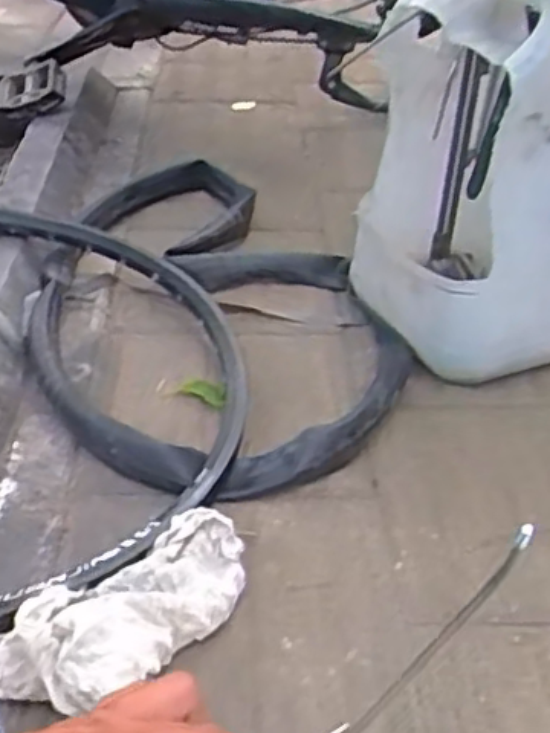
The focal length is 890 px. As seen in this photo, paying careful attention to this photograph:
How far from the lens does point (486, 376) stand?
2.707ft

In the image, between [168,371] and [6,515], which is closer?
[6,515]

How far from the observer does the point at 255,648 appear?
0.594 metres

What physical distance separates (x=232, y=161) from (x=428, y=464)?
0.652 m

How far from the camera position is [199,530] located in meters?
0.625

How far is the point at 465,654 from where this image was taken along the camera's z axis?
59.4 centimetres

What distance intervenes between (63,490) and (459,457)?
0.330 meters

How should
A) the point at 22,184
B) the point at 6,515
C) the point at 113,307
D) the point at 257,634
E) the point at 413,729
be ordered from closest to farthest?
the point at 413,729 < the point at 257,634 < the point at 6,515 < the point at 113,307 < the point at 22,184

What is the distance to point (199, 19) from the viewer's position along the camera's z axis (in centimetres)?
134.2

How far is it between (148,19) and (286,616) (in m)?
1.042

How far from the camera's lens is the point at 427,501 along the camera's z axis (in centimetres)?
70.9

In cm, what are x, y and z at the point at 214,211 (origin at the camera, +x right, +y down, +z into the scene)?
(-7.7, -19.6, 112.3)

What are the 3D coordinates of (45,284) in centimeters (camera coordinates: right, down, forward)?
(-24.3, -8.6, 93.0)

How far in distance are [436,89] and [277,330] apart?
281 millimetres

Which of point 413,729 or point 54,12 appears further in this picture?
point 54,12

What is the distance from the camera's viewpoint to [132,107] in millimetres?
1540

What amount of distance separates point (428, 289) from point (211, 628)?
36.2 centimetres

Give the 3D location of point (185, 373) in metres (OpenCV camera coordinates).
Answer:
(-0.085, 0.007, 0.842)

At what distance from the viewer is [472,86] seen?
82.7cm

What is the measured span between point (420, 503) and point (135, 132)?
0.902m

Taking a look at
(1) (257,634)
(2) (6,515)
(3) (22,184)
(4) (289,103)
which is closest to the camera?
(1) (257,634)

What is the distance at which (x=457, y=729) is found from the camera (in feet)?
1.800

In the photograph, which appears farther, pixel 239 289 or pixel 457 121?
pixel 239 289
